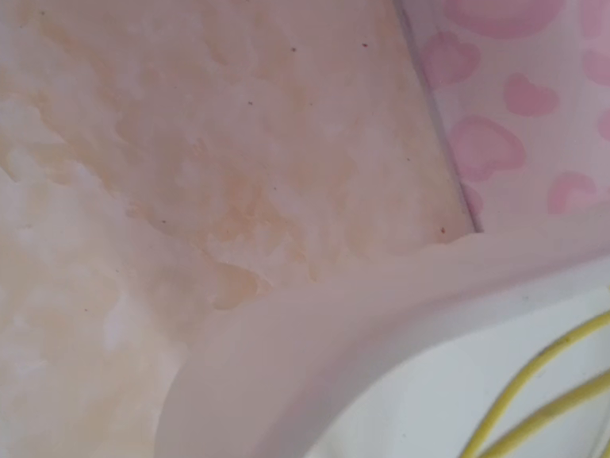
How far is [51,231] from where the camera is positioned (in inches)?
8.78

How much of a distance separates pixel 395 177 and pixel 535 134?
0.120m

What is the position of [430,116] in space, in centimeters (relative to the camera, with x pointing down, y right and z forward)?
(-7.9, 8.9, 43.4)

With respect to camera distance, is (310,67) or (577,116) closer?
(310,67)

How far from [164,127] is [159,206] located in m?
0.038

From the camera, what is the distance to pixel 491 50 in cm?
42.4

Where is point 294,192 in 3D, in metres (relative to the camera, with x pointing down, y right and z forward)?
(-0.020, -0.010, 0.330)

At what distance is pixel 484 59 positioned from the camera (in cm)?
43.2

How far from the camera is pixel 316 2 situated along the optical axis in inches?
13.45

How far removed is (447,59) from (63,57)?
30.9 cm

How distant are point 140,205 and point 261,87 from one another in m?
0.101

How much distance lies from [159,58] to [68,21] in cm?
4.7

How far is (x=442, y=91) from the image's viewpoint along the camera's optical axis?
1.517ft

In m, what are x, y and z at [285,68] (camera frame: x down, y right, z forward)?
(-0.088, -0.015, 0.324)

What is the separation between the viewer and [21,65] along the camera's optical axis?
8.41 inches

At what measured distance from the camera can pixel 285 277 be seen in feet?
1.060

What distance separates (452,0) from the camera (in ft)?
1.368

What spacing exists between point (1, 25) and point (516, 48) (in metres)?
0.343

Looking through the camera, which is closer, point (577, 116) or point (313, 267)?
point (313, 267)

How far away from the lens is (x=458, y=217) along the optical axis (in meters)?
0.468
